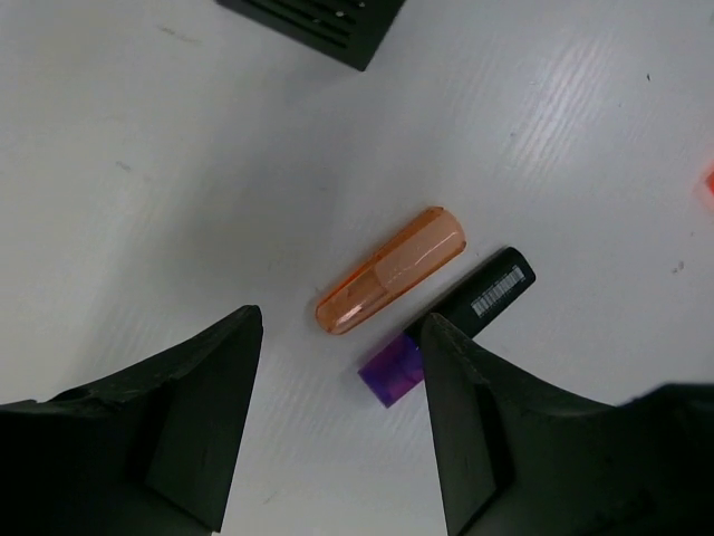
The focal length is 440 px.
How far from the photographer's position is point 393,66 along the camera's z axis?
213 mm

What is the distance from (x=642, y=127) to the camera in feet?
0.786

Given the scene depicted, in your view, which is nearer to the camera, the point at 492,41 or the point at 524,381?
the point at 524,381

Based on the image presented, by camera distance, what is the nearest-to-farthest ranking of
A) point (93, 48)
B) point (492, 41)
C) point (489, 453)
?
point (489, 453) < point (93, 48) < point (492, 41)

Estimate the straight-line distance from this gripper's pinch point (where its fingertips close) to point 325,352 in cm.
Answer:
8.3

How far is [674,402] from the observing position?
0.035 m

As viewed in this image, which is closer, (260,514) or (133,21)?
(133,21)

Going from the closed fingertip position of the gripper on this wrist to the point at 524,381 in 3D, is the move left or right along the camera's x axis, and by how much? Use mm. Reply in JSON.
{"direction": "right", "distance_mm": 40}

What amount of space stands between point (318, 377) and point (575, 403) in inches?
6.66

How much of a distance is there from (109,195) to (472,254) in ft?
0.592

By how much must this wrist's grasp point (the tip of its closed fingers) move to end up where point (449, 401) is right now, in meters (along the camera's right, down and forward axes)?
(0.028, 0.014, -0.046)

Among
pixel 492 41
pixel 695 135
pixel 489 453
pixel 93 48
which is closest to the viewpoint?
pixel 489 453

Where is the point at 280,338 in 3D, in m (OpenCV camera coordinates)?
(-0.039, 0.034, 0.223)

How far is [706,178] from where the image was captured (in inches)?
9.89

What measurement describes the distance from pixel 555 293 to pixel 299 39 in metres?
0.187

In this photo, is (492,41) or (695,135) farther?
(695,135)

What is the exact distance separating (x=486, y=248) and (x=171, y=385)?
0.616ft

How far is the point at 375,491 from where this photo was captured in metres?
0.245

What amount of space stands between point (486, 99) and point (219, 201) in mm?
144

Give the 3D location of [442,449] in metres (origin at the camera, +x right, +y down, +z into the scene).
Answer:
(0.022, 0.046, 0.112)

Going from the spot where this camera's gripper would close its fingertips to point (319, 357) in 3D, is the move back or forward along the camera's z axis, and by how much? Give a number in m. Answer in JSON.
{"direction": "forward", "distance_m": 0.079}

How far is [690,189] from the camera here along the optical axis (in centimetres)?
25.1

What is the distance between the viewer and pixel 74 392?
0.077 meters

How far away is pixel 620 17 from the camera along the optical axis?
22.8 cm

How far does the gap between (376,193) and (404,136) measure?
0.031m

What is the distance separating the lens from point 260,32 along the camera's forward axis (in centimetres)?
20.1

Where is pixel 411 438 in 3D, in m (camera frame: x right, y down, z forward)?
(0.030, 0.093, 0.244)
